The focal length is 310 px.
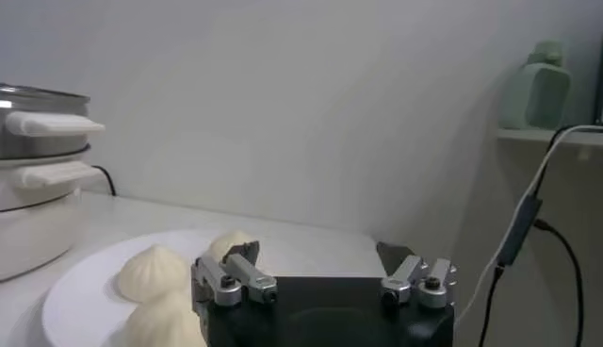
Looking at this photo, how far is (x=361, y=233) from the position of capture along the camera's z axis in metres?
0.686

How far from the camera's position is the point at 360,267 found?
0.544m

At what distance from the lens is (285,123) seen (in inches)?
25.53

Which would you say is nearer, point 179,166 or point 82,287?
point 82,287

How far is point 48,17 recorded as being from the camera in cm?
64.0

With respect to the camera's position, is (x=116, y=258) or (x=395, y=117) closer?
(x=116, y=258)

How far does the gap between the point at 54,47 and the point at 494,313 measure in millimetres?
1115

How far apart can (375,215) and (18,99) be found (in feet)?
1.968

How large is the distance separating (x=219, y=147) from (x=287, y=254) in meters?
0.282

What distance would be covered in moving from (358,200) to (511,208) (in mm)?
325

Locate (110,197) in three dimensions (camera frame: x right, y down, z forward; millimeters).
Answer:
(-451, 53, 711)

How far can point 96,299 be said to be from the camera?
0.351 metres

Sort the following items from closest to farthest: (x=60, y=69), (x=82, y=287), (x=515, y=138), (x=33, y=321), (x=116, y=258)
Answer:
(x=33, y=321) < (x=82, y=287) < (x=116, y=258) < (x=515, y=138) < (x=60, y=69)

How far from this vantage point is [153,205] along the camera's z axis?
2.314 ft

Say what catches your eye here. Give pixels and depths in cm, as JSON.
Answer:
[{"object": "pale green container", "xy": [533, 82], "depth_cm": 56.2}]

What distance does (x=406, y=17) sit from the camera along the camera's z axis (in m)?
0.597

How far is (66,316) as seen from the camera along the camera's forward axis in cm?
31.5

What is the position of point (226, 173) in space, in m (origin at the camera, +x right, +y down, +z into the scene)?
(-0.172, -0.004, 0.677)
